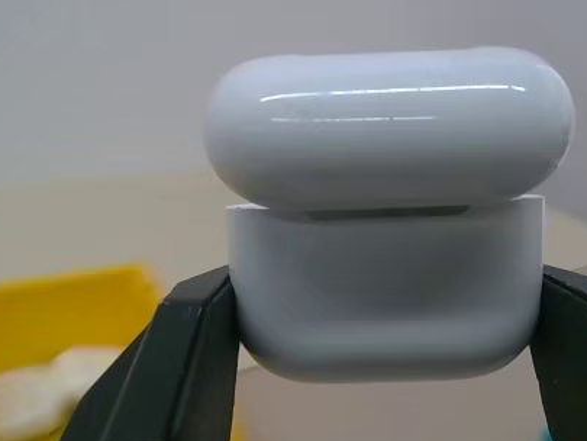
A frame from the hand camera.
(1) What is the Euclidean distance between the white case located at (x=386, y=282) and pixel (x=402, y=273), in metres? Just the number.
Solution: 0.003
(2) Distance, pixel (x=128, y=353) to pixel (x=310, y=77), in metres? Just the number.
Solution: 0.043
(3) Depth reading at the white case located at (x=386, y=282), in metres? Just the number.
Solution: 0.084
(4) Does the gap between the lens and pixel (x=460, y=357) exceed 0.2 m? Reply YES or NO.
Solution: NO
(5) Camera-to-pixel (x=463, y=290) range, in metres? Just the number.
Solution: 0.084
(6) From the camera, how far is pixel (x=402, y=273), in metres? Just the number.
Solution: 0.084
